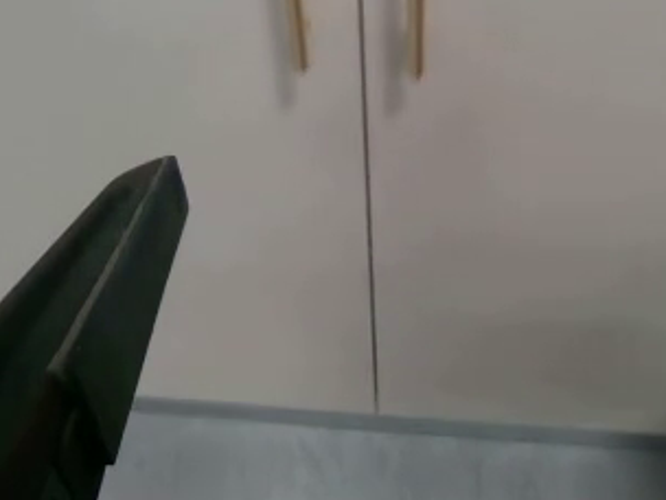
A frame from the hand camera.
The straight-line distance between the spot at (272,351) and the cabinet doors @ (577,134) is 39 cm.
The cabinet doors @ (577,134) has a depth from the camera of 51 cm.
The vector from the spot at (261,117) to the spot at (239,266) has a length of 17 cm.
